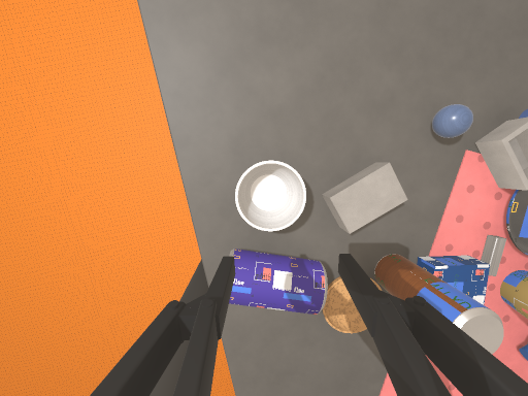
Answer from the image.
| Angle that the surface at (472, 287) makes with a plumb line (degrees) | 90 |
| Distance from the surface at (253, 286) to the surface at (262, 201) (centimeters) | 10.8 |
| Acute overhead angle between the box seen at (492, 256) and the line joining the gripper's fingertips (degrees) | 81 |
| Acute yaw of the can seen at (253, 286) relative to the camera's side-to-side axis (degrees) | 10 |
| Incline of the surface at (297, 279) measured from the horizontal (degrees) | 35 |
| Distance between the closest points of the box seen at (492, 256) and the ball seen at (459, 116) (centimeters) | 16.1 |
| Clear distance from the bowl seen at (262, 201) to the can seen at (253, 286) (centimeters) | 3.3 |
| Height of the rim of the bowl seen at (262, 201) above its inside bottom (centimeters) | 3.6 |
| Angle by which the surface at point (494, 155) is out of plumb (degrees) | 0 |
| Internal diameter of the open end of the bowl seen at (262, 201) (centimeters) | 7.9 |
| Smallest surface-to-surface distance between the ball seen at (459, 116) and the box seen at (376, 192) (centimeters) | 8.0 |
